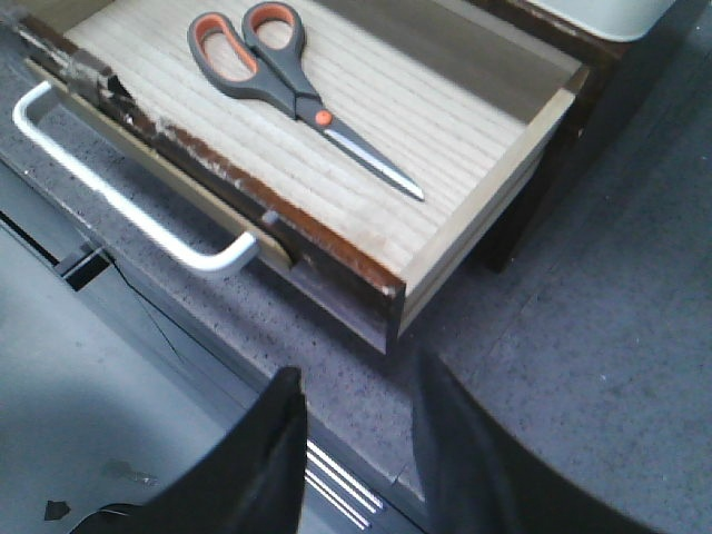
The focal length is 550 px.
Q1. From where this photo was taken, how far away is point (348, 295)? Tell me briefly.
A1. Measured from the camera, point (348, 295) is 24.1 centimetres away.

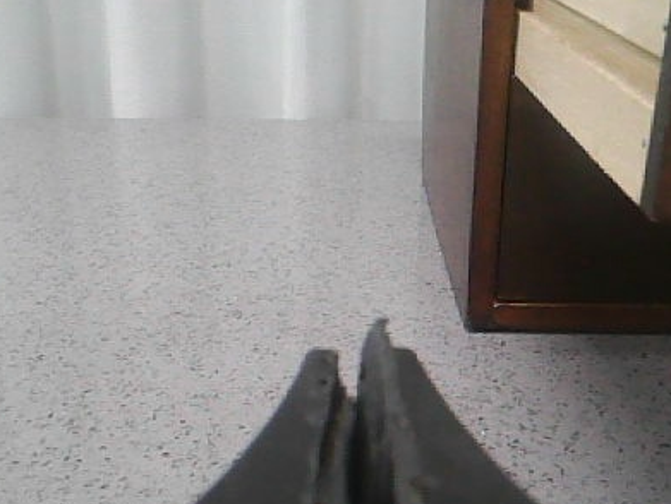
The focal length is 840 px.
Q2. From where this photo was taken, how far away is point (515, 227)? Tell me briefly.
A2. Measured from the camera, point (515, 227) is 35.5 centimetres away.

